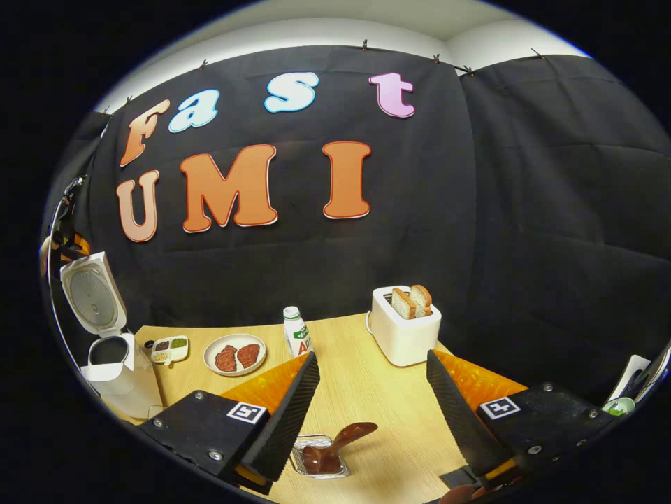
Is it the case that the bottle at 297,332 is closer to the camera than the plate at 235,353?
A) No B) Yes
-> B) Yes
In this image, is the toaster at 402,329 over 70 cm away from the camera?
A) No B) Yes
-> A) No
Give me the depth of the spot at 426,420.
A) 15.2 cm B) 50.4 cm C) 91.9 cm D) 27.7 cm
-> D) 27.7 cm
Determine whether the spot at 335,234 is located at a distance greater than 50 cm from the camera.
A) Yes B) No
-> A) Yes
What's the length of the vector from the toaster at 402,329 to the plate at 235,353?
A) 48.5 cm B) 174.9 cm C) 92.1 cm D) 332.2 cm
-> A) 48.5 cm
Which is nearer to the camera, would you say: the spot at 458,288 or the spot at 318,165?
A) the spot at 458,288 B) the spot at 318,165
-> B) the spot at 318,165
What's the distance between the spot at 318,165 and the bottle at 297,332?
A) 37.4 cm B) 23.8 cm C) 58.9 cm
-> C) 58.9 cm
